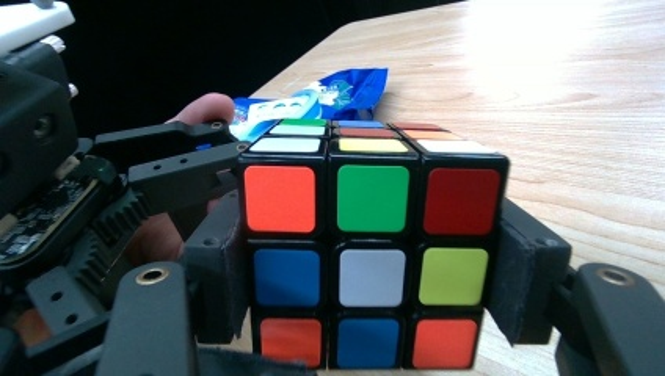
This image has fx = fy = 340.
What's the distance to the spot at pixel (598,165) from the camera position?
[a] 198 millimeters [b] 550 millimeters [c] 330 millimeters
[a] 198 millimeters
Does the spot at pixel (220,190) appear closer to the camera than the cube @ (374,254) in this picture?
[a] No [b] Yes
[a] No
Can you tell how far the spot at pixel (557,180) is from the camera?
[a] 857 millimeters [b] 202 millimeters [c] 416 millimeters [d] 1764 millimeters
[b] 202 millimeters
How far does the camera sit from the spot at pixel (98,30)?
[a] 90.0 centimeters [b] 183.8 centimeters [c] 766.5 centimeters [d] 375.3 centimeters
[a] 90.0 centimeters
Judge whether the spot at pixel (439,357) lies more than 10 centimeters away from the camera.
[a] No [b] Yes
[a] No
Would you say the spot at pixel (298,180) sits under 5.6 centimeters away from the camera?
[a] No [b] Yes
[a] No
